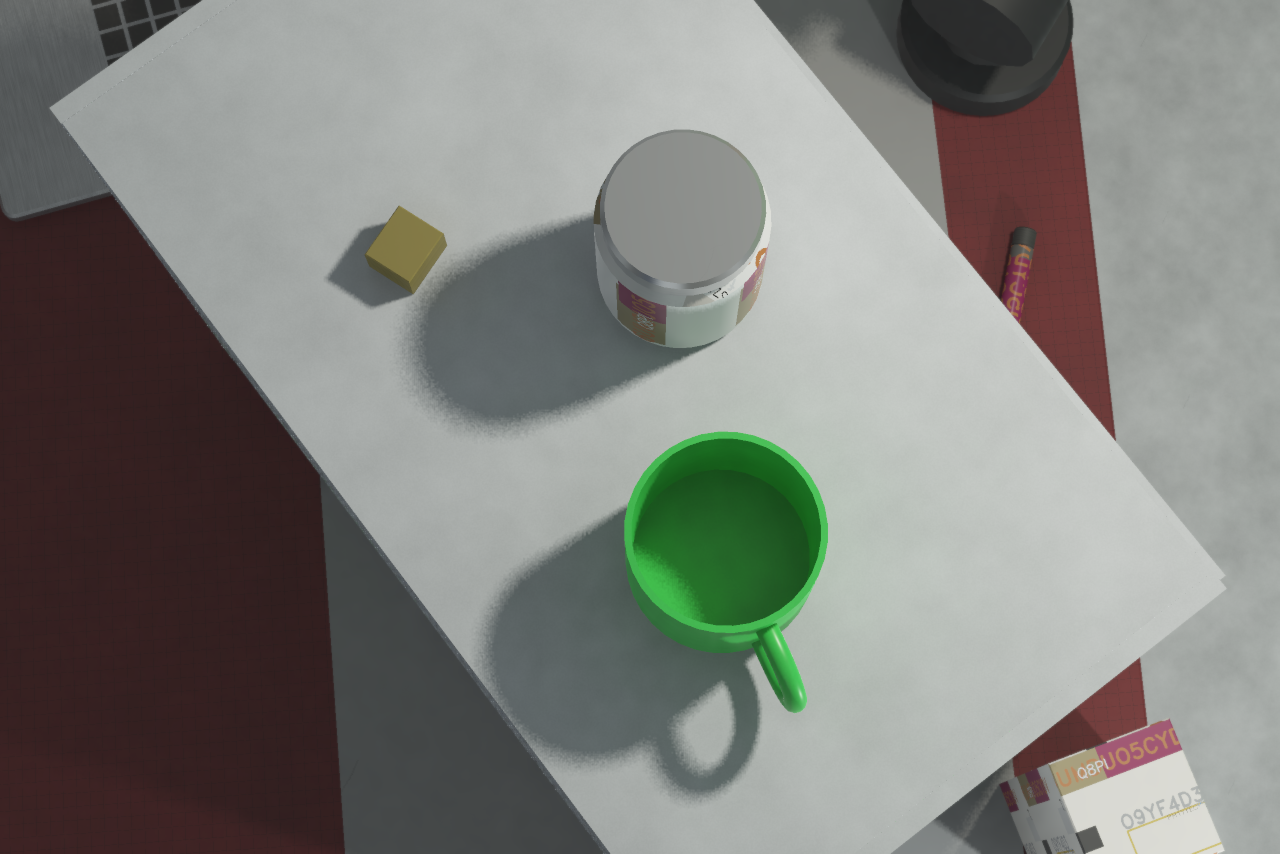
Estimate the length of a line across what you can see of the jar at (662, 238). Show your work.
True size ≈ 7.5 cm
Opposite edges: (594, 238), (769, 238)
Size in pixels = 769 - 594 = 175 px
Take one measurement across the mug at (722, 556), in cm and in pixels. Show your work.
True size ≈ 9.9 cm
Opposite edges: (710, 652), (739, 433)
Size in pixels = sqrt((739 - 710)^2 + (652 - 433)^2) = 221 px
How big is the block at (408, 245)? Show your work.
True size ≈ 3.0 cm
Opposite edges: (387, 276), (425, 222)
Size in pixels = sqrt((425 - 387)^2 + (276 - 222)^2) = 66 px
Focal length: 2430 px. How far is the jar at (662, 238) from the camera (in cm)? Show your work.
Distance = focal length * true size / size in pixels = 2430 * 7.5 / 175 = 104.1 cm
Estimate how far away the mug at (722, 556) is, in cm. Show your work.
Distance = focal length * true size / size in pixels = 2430 * 9.9 / 221 = 108.9 cm
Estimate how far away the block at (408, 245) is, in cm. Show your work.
Distance = focal length * true size / size in pixels = 2430 * 3.0 / 66 = 110.5 cm
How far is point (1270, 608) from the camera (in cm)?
219.7
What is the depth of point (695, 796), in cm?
107.8
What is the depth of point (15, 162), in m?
1.633
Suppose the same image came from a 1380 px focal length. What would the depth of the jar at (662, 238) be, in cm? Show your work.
Distance = focal length * true size / size in pixels = 1380 * 7.5 / 175 = 59.1 cm
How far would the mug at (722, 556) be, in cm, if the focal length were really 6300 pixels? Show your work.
Distance = focal length * true size / size in pixels = 6300 * 9.9 / 221 = 282.2 cm
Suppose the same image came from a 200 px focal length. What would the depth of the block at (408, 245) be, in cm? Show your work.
Distance = focal length * true size / size in pixels = 200 * 3.0 / 66 = 9.1 cm
